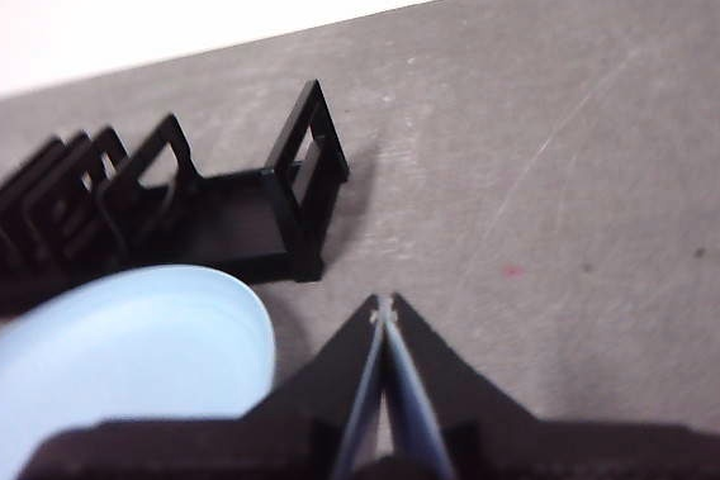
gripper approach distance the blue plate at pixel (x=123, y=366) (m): 0.15
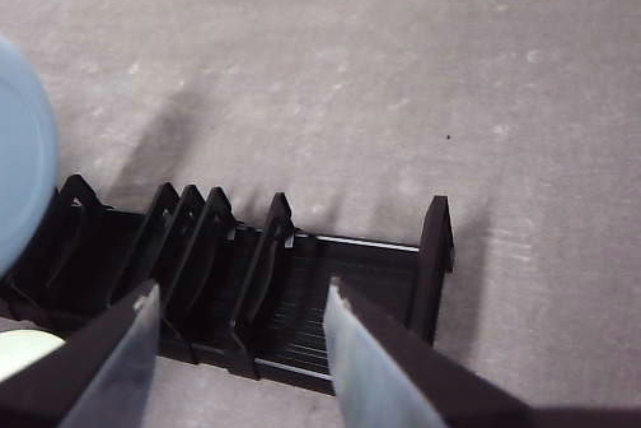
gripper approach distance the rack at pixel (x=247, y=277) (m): 0.21
